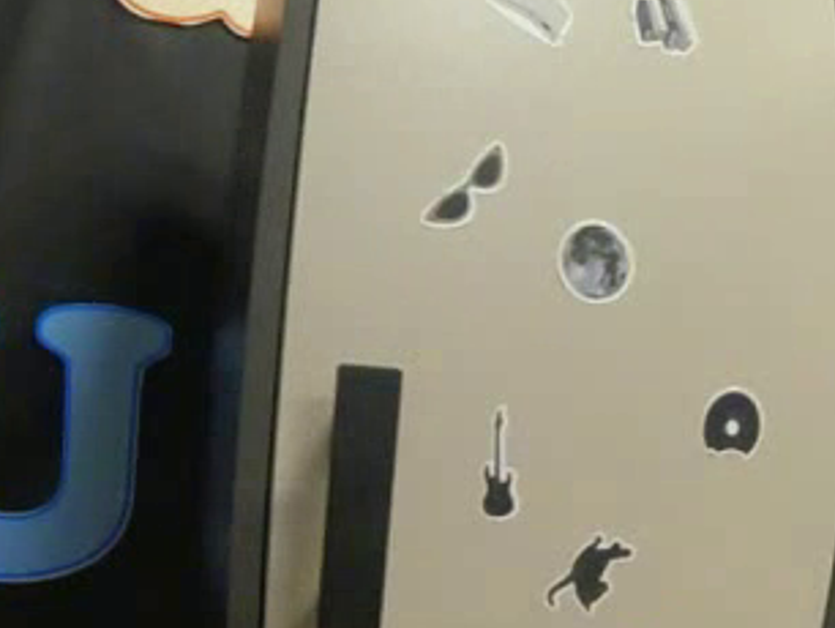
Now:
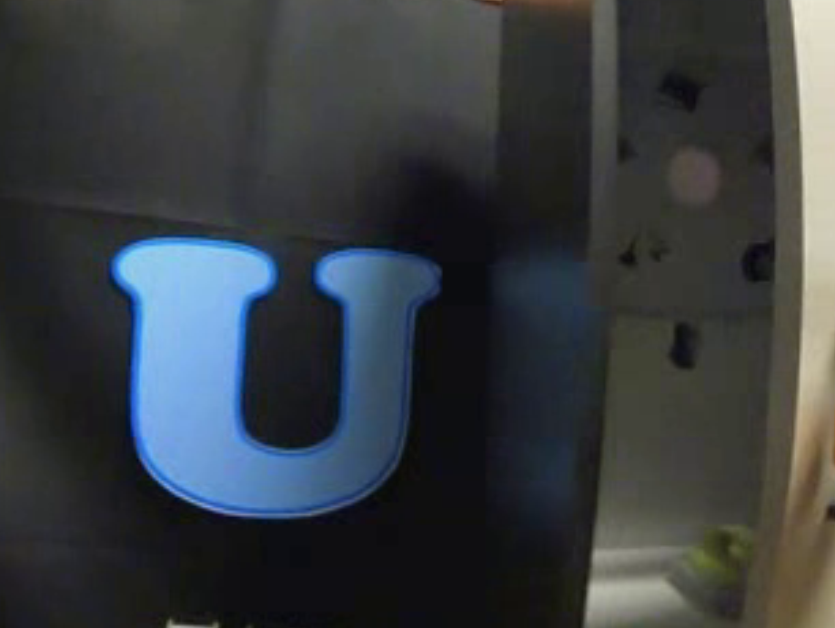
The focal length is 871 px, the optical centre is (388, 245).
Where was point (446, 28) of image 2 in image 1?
[196, 67]
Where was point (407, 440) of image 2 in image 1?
[132, 510]
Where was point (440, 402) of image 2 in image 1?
[164, 466]
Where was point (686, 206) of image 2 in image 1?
hidden
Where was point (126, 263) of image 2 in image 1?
out of view
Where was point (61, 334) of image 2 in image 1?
out of view
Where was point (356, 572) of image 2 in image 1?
out of view
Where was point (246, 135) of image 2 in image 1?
out of view
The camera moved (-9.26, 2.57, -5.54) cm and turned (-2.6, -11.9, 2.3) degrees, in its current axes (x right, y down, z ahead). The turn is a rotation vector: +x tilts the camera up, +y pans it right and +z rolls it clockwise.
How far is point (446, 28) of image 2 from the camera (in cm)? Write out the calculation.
In image 1: (196, 67)
Lens distortion: too large to triangulate
Depth by eye: about 97.0 cm
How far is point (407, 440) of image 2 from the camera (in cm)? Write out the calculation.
In image 1: (132, 510)
Lens distortion: too large to triangulate
Depth by eye: about 89.0 cm
